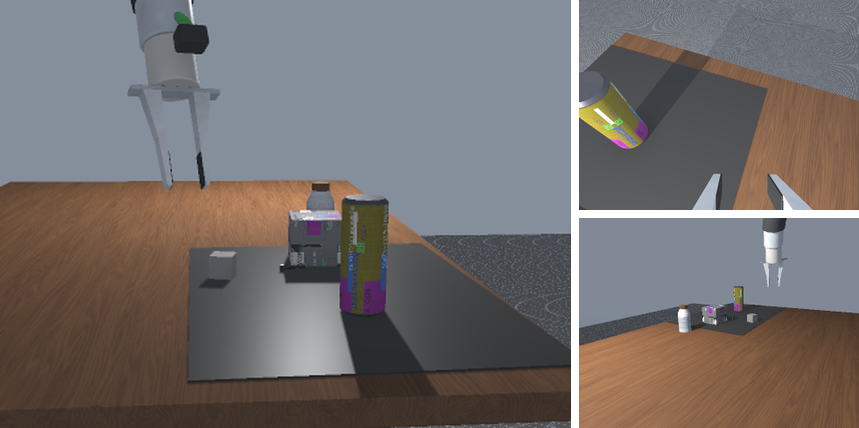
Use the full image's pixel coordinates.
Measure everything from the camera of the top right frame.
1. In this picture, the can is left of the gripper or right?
Easy: left.
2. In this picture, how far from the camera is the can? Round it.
8 inches from the camera.
